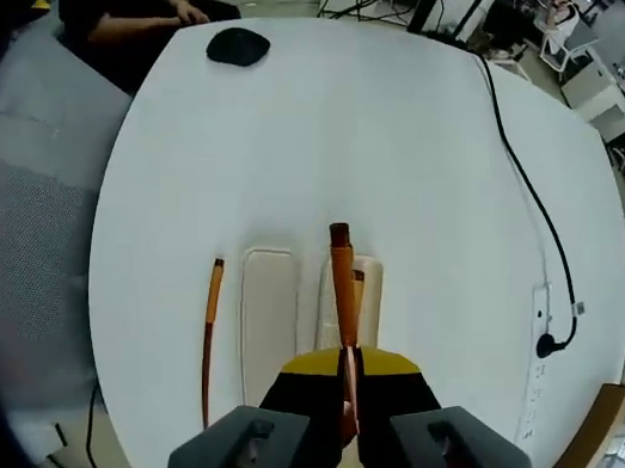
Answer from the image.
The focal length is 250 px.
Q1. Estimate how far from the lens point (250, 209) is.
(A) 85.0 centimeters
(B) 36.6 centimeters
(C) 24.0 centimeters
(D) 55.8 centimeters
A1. C

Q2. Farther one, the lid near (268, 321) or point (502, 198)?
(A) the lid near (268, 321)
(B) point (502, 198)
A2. B

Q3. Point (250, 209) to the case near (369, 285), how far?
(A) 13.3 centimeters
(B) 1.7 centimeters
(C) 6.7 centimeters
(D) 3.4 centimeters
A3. A

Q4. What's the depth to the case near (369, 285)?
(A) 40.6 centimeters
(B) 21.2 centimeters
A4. B

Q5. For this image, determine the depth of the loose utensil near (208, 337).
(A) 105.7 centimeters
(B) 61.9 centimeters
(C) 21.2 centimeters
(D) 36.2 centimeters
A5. C

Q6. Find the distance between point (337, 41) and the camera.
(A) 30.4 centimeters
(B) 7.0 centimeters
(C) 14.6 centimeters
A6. A

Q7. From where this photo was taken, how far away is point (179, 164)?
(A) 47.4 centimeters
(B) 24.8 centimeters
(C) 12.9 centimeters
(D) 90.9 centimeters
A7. B

